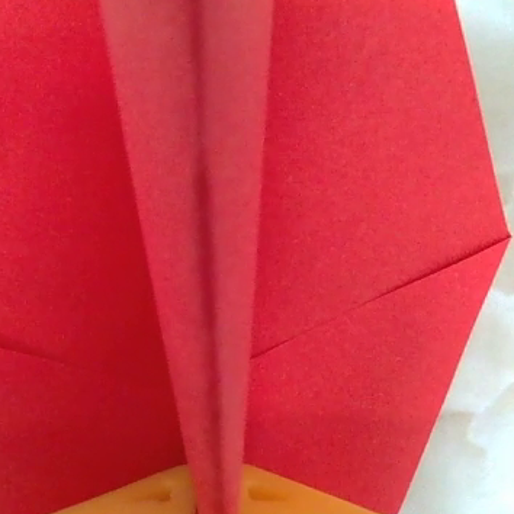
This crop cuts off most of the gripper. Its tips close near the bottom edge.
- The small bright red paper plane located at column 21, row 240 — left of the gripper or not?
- yes
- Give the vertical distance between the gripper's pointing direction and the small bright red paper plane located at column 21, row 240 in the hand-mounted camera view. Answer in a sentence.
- The small bright red paper plane located at column 21, row 240 is 1.6 inches up.
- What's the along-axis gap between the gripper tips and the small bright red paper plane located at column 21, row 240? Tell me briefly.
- Looks like 0.3 inches.
